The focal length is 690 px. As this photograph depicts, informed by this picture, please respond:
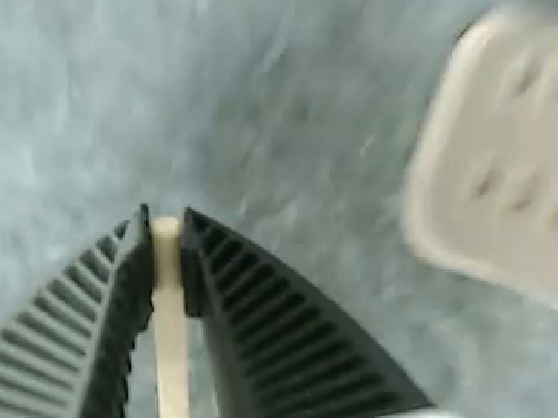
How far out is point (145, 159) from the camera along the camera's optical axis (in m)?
0.173

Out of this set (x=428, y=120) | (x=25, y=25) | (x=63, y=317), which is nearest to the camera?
(x=63, y=317)

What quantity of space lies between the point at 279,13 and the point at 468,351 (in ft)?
0.358

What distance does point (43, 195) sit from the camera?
0.553 ft

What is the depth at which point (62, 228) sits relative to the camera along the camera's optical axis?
0.171m

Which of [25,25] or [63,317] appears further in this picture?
[25,25]

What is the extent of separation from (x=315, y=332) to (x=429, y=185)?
0.103m

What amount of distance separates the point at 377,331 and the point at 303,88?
71 millimetres

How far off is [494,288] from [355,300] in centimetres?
4.1

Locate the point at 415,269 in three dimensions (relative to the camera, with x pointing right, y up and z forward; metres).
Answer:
(0.038, -0.017, 0.198)

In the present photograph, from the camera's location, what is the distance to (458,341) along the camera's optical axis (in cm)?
20.5

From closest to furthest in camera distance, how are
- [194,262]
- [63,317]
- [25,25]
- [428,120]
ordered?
[63,317] → [194,262] → [25,25] → [428,120]

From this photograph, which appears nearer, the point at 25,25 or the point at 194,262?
the point at 194,262

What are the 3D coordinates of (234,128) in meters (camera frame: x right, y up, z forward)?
(-0.011, 0.021, 0.177)

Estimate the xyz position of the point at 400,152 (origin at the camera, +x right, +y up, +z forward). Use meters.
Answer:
(0.033, 0.015, 0.191)

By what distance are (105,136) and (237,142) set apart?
0.034 m

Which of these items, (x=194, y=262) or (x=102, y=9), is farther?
(x=102, y=9)

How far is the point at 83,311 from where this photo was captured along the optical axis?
0.340 ft

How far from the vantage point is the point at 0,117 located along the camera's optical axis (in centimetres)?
16.2

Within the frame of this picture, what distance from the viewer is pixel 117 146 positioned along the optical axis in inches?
6.72

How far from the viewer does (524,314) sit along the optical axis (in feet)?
0.685

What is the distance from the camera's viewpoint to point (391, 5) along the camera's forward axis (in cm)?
18.2

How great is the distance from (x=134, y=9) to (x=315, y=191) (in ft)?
0.219
